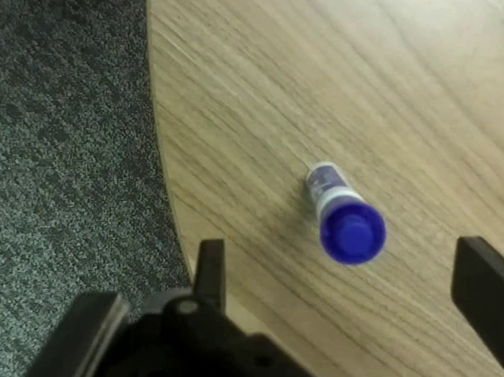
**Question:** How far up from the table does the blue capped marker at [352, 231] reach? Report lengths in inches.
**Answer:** The blue capped marker at [352, 231] stands 3.2 inches high.

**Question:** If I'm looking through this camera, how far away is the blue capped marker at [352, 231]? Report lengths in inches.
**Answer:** The blue capped marker at [352, 231] appears at a camera distance of 7.2 inches.

